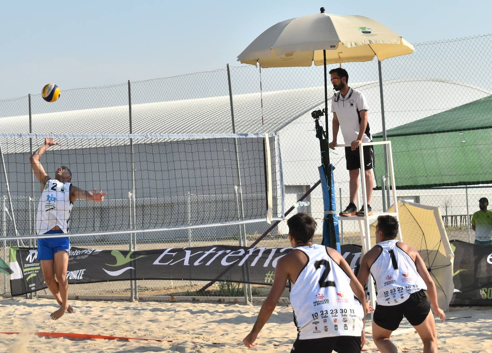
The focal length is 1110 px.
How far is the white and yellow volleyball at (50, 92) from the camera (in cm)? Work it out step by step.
Edges: (50, 82), (50, 102)
Real span ≈ 28.8 cm
Span in the image = 102 - 82 = 20 px
Distance from the camera = focal length * real span / span in the image = 1110 * 28.8 / 20 = 1598.4 cm
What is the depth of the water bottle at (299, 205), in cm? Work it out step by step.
Edges: (292, 206), (309, 202)
Real span ≈ 28.8 cm
Span in the image = sqrt((309 - 292)^2 + (206 - 202)^2) = 17 px
Distance from the camera = focal length * real span / span in the image = 1110 * 28.8 / 17 = 1880.5 cm
